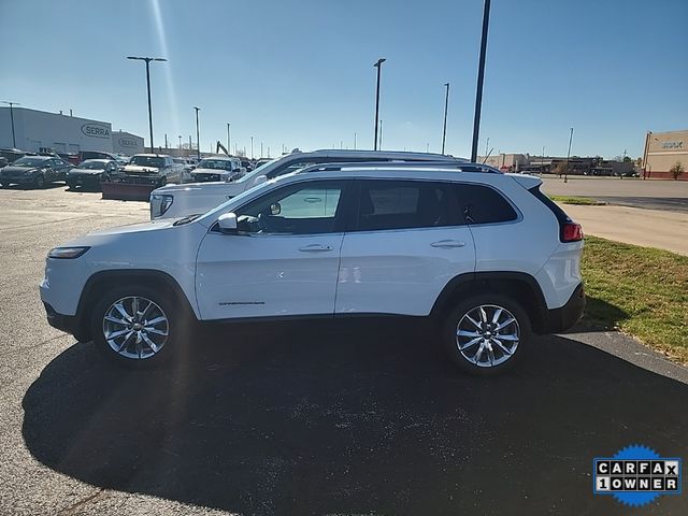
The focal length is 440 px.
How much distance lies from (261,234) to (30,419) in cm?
216

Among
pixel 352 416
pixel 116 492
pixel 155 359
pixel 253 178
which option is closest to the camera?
pixel 116 492

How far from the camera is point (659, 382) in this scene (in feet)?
13.0

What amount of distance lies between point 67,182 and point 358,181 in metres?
24.8

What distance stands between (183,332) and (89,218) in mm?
11719

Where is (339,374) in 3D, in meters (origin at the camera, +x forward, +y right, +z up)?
(3.97, -0.04, -1.06)

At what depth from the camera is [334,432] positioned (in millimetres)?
3105

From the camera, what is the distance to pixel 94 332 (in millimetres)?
3844

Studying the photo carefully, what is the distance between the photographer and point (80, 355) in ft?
13.8

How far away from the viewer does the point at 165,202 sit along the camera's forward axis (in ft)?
24.5

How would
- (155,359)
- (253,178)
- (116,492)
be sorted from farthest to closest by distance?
(253,178), (155,359), (116,492)

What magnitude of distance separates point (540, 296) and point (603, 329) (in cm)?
196

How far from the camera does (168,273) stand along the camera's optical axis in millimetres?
3764

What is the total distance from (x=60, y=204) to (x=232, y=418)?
17.5 metres

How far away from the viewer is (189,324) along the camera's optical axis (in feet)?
12.7

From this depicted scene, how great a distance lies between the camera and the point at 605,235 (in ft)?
37.8

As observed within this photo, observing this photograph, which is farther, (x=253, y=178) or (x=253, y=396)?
(x=253, y=178)

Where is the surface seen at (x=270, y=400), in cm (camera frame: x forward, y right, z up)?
(351, -59, -114)

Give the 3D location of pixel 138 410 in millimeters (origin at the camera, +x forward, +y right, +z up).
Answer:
(3328, -1562, -1154)

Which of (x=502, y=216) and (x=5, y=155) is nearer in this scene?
(x=502, y=216)

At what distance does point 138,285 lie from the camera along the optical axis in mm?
3838

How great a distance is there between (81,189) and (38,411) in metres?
24.2

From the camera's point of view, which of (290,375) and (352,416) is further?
(290,375)
